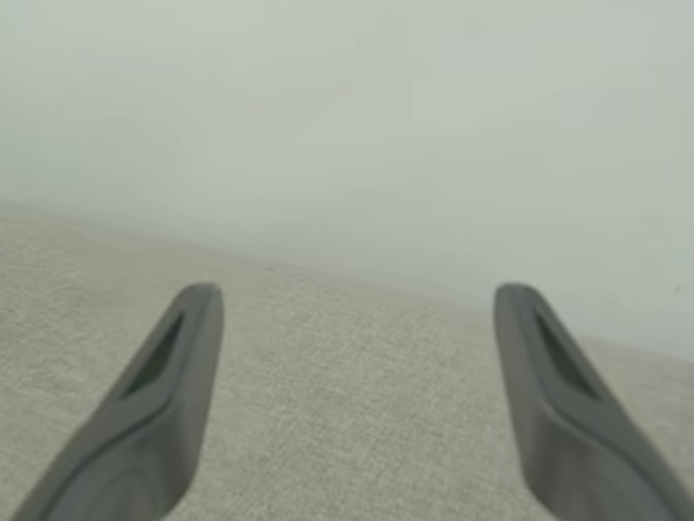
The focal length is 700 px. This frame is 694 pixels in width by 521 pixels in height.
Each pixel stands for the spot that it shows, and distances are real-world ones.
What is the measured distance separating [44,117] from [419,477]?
0.58m

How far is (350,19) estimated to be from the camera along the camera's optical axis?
19.51 inches

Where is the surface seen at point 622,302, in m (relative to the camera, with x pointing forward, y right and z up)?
(0.482, 0.194, -0.029)

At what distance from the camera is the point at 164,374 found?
0.292 ft

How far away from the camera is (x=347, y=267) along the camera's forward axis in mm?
572

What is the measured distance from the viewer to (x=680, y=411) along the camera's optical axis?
272 millimetres

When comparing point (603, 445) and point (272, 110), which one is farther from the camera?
point (272, 110)

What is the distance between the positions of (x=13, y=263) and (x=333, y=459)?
0.24 meters

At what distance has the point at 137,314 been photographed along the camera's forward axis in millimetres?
330

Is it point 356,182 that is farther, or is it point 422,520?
point 356,182

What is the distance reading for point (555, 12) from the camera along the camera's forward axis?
43.3 centimetres

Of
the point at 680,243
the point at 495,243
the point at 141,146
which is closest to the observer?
the point at 680,243

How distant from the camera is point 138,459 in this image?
0.08 metres

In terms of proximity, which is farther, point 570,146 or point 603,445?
point 570,146

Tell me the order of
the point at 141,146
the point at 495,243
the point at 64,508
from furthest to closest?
1. the point at 141,146
2. the point at 495,243
3. the point at 64,508

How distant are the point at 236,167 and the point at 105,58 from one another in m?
0.16

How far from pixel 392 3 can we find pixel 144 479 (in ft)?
1.48

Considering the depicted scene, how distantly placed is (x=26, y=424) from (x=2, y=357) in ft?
0.17

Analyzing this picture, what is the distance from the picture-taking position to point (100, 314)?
1.080 feet

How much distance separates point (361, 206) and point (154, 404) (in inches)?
18.47

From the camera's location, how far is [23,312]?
12.86 inches

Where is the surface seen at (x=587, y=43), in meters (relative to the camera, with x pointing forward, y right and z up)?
(0.432, 0.151, 0.137)

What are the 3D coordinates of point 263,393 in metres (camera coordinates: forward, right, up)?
(0.271, -0.033, -0.052)
